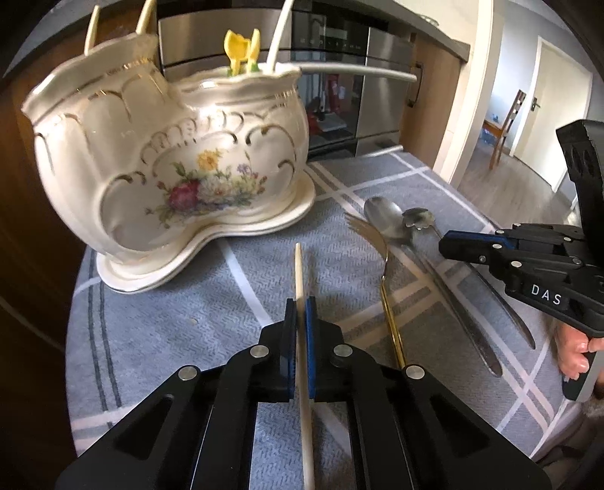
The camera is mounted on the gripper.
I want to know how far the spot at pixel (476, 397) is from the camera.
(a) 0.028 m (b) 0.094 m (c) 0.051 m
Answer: (b) 0.094 m
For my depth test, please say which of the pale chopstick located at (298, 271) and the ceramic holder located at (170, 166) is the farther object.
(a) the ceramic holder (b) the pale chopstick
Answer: (b) the pale chopstick
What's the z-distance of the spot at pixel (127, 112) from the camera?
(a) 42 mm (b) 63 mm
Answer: (b) 63 mm
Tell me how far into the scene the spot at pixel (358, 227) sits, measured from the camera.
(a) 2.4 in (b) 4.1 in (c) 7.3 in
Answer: (c) 7.3 in
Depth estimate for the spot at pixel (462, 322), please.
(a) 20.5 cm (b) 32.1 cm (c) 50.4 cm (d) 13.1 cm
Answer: (d) 13.1 cm
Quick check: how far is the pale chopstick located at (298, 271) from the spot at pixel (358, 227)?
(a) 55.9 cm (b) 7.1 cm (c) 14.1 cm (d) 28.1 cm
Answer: (b) 7.1 cm
